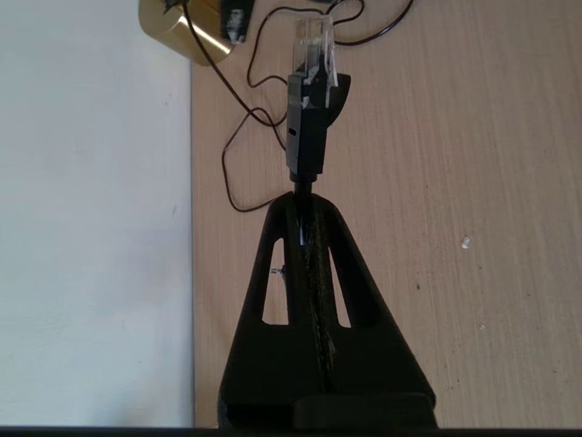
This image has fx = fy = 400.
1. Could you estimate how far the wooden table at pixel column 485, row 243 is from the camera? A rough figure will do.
about 392 mm
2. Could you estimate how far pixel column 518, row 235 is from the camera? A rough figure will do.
about 379 mm
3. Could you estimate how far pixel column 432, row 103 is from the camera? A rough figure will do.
about 438 mm
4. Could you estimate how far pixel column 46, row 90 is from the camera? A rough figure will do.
about 452 mm
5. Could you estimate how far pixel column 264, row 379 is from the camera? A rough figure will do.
about 72 mm
